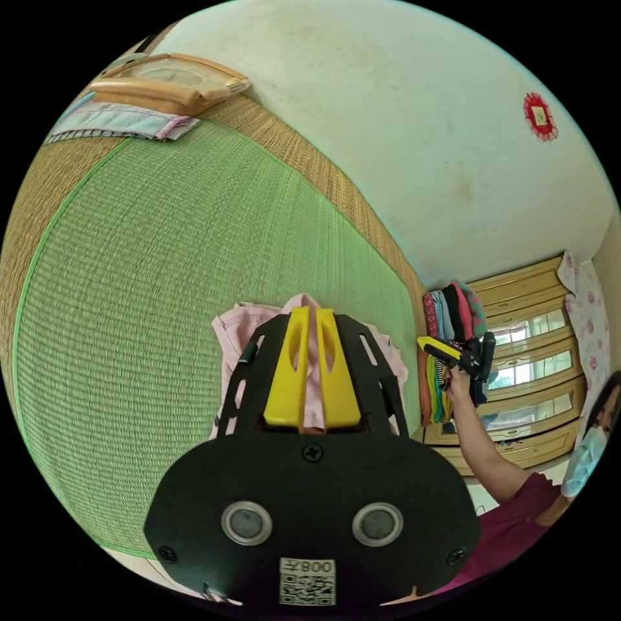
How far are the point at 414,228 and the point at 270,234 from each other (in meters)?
1.262

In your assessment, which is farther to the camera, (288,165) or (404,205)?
(404,205)

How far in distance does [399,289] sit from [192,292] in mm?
1093

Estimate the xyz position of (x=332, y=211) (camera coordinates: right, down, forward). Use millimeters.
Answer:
(72, -384, 613)

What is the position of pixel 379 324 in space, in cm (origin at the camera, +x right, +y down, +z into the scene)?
(26.9, 3.6, 70.8)

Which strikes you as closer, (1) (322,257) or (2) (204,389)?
(2) (204,389)

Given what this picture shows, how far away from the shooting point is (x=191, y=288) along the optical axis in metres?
0.239

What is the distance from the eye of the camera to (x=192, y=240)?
24.7cm

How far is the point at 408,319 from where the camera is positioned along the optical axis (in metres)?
1.077

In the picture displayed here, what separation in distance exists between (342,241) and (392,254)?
2.194 ft

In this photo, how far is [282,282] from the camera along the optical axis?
1.243 ft

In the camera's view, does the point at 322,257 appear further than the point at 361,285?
No

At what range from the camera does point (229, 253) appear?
29.9cm

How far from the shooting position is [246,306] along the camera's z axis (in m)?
0.281

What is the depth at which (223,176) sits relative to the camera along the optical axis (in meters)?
0.302

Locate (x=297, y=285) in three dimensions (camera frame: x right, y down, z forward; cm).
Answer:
(-3.4, -6.8, 41.1)

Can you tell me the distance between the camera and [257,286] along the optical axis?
33.1 cm

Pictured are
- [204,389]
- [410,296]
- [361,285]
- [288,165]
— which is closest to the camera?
[204,389]

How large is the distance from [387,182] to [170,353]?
1211 millimetres

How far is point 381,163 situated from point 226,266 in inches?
38.80

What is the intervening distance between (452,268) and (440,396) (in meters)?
1.416

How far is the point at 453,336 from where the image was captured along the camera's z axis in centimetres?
136.2

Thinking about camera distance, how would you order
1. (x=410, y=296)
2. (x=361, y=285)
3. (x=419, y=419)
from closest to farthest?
(x=361, y=285) < (x=419, y=419) < (x=410, y=296)
